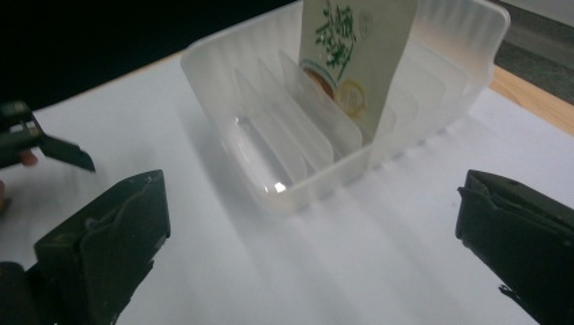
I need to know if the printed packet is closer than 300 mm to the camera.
Yes.
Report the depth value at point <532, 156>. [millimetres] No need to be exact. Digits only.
247
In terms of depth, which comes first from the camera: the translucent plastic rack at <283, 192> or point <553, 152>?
translucent plastic rack at <283, 192>
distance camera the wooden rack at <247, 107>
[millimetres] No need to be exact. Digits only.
Wooden rack not found.
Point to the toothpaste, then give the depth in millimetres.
No toothpaste in view.
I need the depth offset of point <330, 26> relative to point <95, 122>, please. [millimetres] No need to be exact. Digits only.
-129
